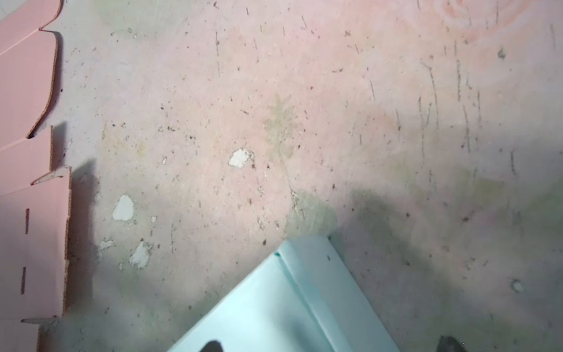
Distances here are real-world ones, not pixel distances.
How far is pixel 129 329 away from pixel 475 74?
24.2 cm

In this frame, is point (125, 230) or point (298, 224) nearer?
point (298, 224)

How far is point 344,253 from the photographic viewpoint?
0.485 feet

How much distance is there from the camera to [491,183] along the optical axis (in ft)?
0.387

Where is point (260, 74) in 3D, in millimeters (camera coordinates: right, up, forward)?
(-10, 55, 188)

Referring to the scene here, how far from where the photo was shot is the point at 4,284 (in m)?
0.307

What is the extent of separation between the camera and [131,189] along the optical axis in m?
0.235

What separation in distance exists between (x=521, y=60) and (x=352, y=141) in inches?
3.06

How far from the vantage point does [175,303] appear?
20.0 cm

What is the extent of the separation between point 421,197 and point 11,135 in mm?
370

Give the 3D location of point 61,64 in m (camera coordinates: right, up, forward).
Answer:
(-0.188, 0.091, 0.307)

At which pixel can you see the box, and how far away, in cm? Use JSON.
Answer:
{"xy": [287, 348], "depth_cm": 10.8}

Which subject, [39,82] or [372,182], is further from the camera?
[39,82]

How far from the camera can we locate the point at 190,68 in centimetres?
22.0

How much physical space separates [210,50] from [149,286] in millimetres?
146

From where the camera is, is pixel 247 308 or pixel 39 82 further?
pixel 39 82

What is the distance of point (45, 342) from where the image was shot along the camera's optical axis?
10.44 inches

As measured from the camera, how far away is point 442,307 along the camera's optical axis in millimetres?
122
